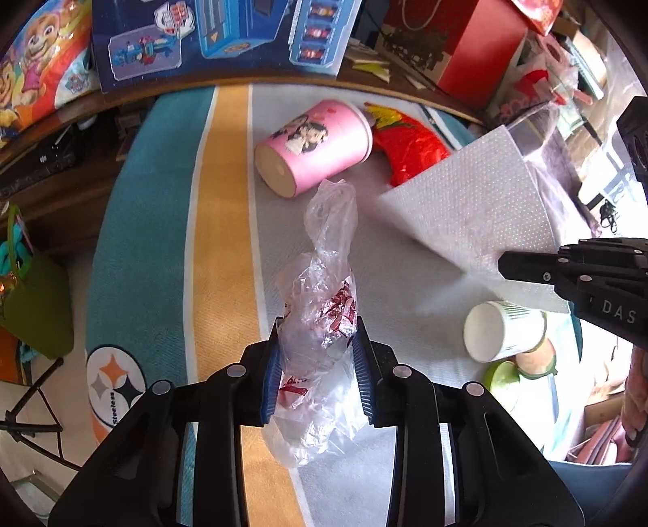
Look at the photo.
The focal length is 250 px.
Operator: What's the distance from my viewpoint to the surface at (338,73)?
[A] 348 mm [B] 593 mm [C] 1010 mm [D] 205 mm
Robot: A
Operator: What's the distance from my viewpoint to the surface at (401,161)?
[A] 220 mm [B] 471 mm [C] 1012 mm [D] 102 mm
Robot: A
Operator: What's the distance from my viewpoint to the surface at (362,251)?
[A] 921 mm [B] 202 mm [C] 432 mm [D] 1966 mm
Robot: B
Operator: What's the distance from my viewpoint to the surface at (216,106)?
[A] 565 mm [B] 2573 mm [C] 265 mm [D] 1206 mm
Robot: C
